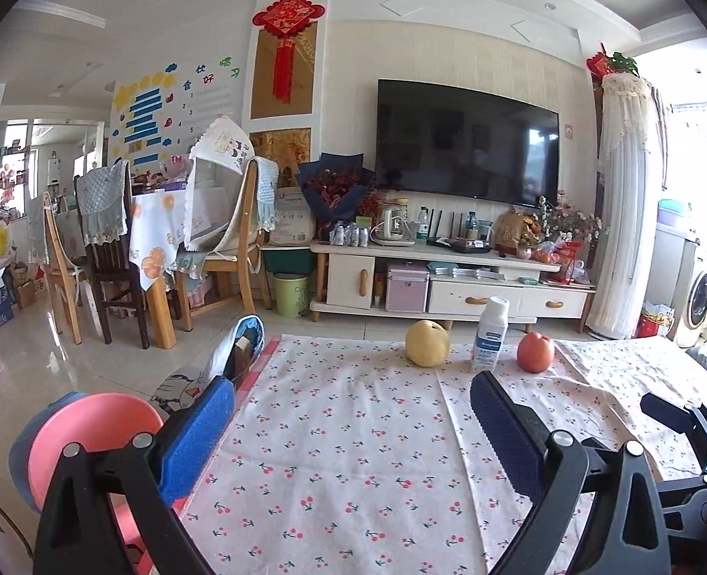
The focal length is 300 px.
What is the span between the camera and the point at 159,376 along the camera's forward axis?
106.4 cm

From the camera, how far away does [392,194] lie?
1692 mm

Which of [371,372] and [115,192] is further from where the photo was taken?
[115,192]

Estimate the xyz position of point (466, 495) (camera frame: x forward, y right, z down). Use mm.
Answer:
(243, 123, 224)

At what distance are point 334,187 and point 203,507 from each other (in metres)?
1.509

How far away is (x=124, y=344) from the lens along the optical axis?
125.0cm

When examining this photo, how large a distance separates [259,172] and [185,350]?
93.9 cm

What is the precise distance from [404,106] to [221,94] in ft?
4.138

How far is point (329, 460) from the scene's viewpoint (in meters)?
0.298

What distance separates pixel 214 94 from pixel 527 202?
2249 mm

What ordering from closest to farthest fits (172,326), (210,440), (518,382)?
(210,440), (518,382), (172,326)

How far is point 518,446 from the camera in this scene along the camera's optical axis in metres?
0.068

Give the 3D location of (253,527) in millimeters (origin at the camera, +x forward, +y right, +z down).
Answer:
(199, -95, 228)

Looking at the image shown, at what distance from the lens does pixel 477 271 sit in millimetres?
1558

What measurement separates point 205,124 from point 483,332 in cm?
213.6

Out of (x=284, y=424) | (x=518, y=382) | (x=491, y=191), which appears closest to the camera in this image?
(x=284, y=424)

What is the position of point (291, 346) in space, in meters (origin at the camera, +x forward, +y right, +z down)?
(0.549, -0.120, 0.113)

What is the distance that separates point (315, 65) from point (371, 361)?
72.21 inches

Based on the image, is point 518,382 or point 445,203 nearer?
point 518,382

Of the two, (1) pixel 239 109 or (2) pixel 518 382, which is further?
(1) pixel 239 109

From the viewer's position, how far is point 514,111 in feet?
4.638

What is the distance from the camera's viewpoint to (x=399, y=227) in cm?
157.6

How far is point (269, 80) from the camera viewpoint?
1.520 m
